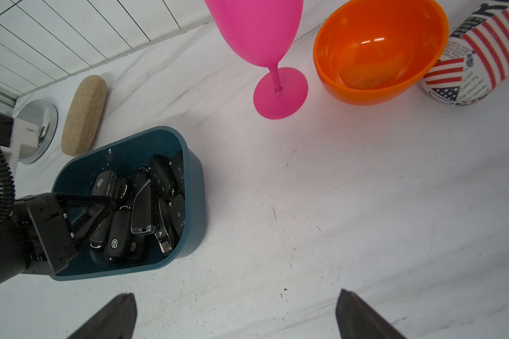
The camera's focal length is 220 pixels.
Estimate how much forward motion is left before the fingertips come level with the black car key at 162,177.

214 mm

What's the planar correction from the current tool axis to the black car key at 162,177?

left by 107 mm, then down by 42 mm

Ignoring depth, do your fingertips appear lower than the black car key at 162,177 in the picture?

yes

